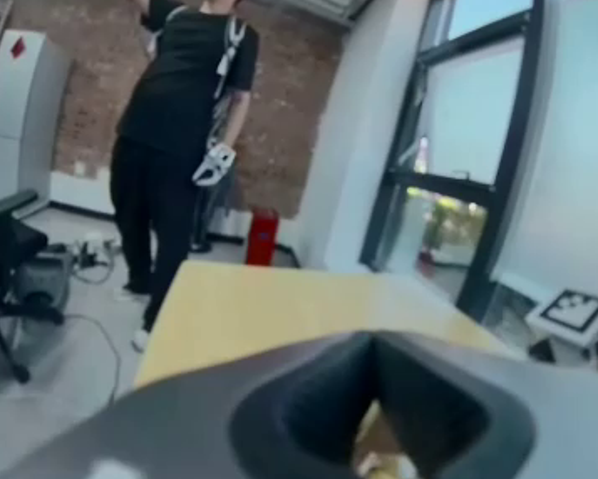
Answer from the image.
Question: From the camera's point of view, is the spot at (449, 128) more than 2 m away? Write 1 for yes and 0 for no.
Answer: 0

Question: What's the distance from my viewpoint to the spot at (278, 139)?
Answer: 2.53 m.

Question: Work out how far the spot at (479, 106) is from the camera's viewpoint.
Answer: 0.96 m.

